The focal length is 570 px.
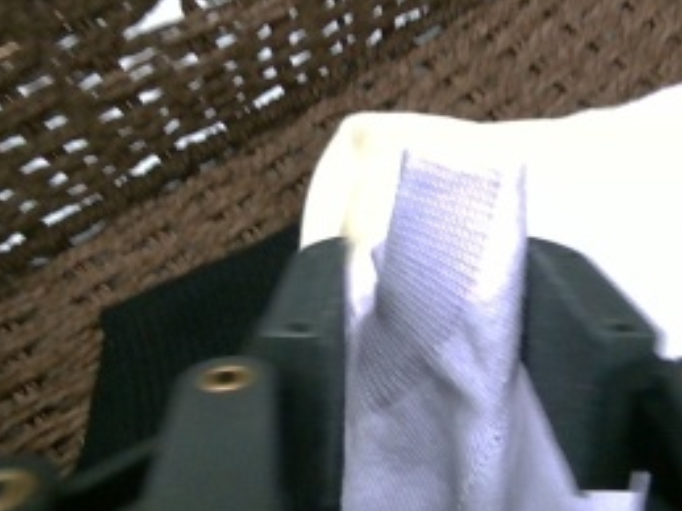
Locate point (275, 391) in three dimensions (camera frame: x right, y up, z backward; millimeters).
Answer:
(-8, -16, -70)

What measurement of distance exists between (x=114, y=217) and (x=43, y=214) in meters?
0.02

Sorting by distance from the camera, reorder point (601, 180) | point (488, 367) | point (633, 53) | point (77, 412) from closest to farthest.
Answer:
1. point (488, 367)
2. point (601, 180)
3. point (77, 412)
4. point (633, 53)

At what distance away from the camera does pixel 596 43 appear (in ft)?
0.70

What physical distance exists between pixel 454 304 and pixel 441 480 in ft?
0.10

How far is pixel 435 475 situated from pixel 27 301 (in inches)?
6.22

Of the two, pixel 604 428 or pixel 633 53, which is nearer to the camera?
pixel 604 428

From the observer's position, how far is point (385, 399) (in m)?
0.10

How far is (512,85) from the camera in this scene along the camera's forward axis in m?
0.21

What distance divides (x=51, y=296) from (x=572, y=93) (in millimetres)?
194

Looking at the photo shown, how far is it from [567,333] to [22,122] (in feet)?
0.53

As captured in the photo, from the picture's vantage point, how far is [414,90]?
0.702 feet

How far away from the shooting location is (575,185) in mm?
142

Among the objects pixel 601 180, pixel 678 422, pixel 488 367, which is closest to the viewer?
pixel 678 422

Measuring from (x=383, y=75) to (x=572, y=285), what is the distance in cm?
15.8

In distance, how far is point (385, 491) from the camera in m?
0.10

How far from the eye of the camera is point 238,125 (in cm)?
21.2

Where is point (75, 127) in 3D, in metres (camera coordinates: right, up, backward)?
(-0.081, 0.039, -0.179)

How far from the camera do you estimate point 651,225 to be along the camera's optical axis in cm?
12.6

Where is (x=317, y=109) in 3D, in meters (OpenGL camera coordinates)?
(-0.009, 0.055, -0.217)

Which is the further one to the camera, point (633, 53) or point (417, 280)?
point (633, 53)

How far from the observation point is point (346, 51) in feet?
0.71

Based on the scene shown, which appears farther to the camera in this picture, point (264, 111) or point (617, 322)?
point (264, 111)
